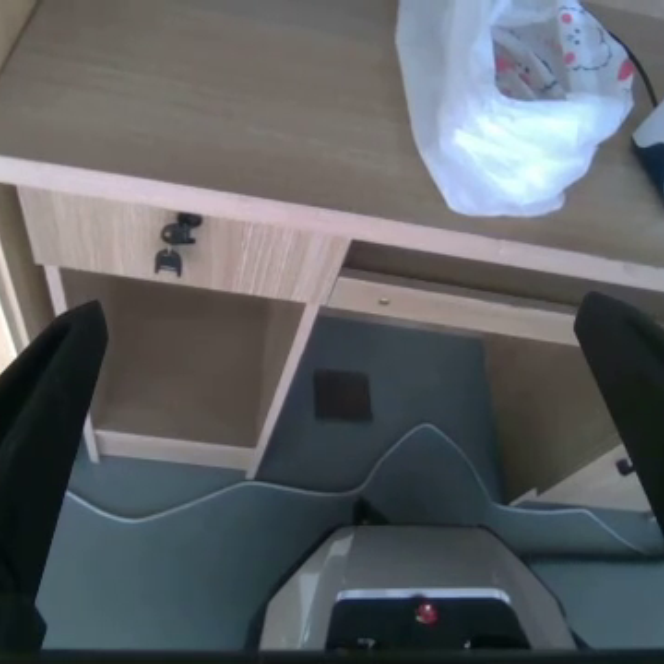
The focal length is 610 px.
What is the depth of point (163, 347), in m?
0.962
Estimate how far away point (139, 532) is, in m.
0.922
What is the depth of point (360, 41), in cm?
60.2
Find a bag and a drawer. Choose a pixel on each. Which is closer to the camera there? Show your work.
Bag: pixel (517, 72), depth ≈ 59.8 cm
Drawer: pixel (94, 237), depth ≈ 51.3 cm
Depths: 51.3 < 59.8
Closer to the camera: drawer
